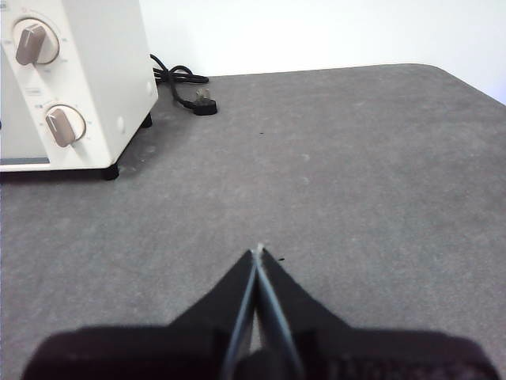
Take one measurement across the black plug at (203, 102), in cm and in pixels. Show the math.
Real size: about 3.3 cm
Edges: (194, 102), (215, 102)
Apparent size = 215 - 194 = 21 px
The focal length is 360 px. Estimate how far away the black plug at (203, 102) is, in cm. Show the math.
Depth = focal length * real size / apparent size = 360 * 3.3 / 21 = 56.6 cm
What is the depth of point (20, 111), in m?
0.339
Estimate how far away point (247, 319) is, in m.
0.104
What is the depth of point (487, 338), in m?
0.231
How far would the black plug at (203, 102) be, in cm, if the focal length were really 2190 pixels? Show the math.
Depth = focal length * real size / apparent size = 2190 * 3.3 / 21 = 344.1 cm
